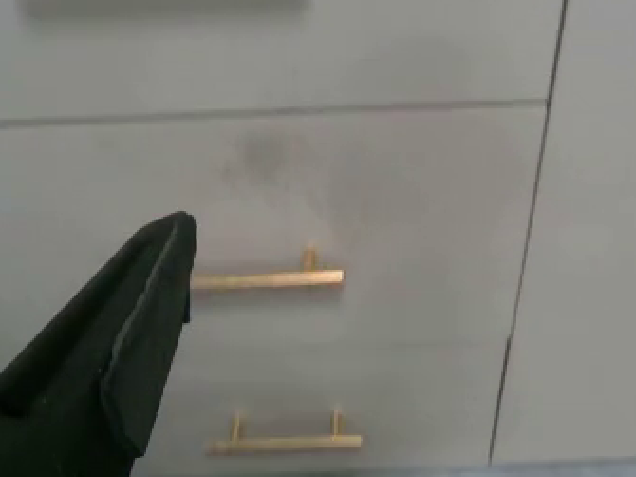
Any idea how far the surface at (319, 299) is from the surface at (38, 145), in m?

0.220 meters

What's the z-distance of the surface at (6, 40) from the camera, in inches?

13.7 inches

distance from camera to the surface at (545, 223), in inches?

17.2 inches

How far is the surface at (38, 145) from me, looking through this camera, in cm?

39.2 centimeters

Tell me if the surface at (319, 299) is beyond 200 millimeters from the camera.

yep

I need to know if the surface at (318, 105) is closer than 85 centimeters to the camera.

yep

